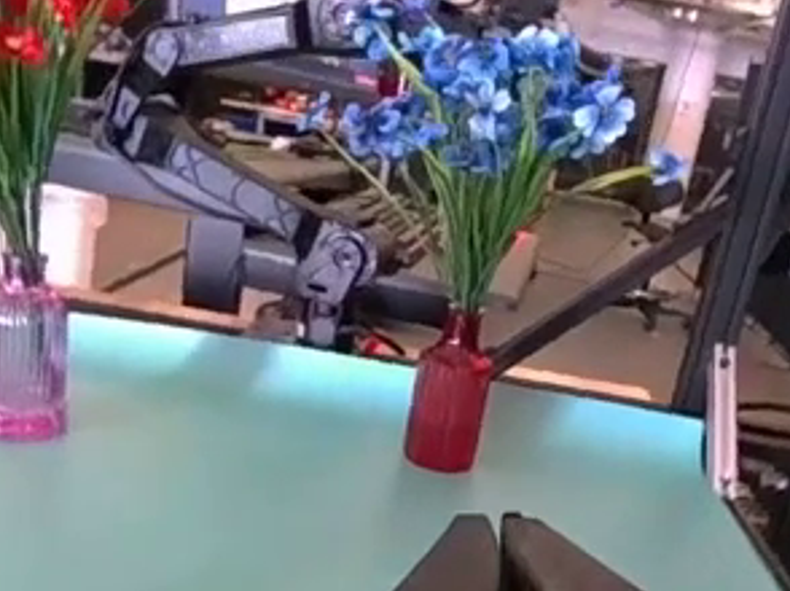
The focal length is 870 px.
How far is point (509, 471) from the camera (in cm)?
70.5
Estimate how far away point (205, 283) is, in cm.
114.5
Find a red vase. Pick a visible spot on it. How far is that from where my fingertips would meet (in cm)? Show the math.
Where the fingertips would meet: pixel (502, 552), depth ≈ 11.0 cm
Red vase: pixel (452, 374), depth ≈ 66.2 cm
Forward = object depth - fingertip depth = 66.2 - 11.0 = 55.2 cm
Right of the fingertips ≈ 1.3 cm
Down from the fingertips ≈ -3.9 cm
Total distance = sqrt(forward^2 + right^2 + down^2) = sqrt(55.2^2 + 1.3^2 + (-3.9)^2) = 55.4 cm
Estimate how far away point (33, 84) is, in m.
0.543
